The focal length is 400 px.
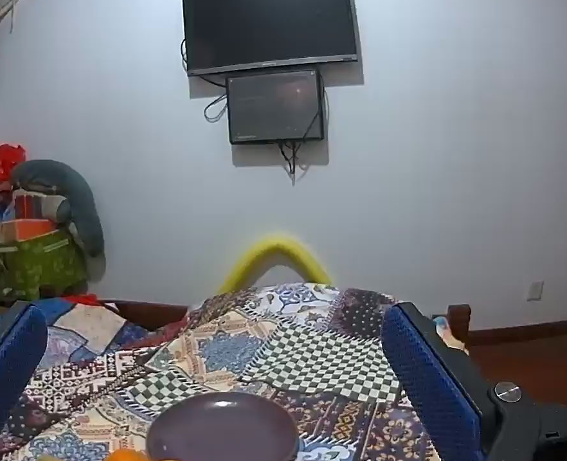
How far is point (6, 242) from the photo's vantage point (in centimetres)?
147.0

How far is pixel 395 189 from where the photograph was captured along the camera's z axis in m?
1.616

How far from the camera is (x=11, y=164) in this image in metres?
1.779

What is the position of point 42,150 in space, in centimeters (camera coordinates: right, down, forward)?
(-127.8, -41.6, 181.6)

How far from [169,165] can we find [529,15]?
5.960 ft

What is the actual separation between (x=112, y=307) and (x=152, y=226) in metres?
0.654

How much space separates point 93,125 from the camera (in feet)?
5.726

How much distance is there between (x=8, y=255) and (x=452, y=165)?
1967 millimetres

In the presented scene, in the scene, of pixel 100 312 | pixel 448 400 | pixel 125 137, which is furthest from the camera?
pixel 125 137

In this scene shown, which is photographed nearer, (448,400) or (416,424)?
(448,400)

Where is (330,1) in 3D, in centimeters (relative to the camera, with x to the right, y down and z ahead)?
(22.4, -90.4, 140.9)

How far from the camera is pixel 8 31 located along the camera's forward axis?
5.618ft

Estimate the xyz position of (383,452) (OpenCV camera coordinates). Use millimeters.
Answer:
(140, 286, 450)

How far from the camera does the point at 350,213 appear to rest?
65.68 inches

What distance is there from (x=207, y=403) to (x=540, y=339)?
1820 millimetres

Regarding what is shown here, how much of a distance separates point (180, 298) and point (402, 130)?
1.268m

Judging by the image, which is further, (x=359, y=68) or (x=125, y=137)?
(x=125, y=137)

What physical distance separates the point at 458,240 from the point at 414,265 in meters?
0.223

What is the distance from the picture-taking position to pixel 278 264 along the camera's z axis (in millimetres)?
1743

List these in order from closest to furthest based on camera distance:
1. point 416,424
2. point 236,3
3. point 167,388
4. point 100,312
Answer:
point 416,424, point 167,388, point 100,312, point 236,3

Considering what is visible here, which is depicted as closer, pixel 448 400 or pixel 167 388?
pixel 448 400

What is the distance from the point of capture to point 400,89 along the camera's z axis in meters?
1.519

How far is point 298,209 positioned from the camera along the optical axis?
5.565 ft
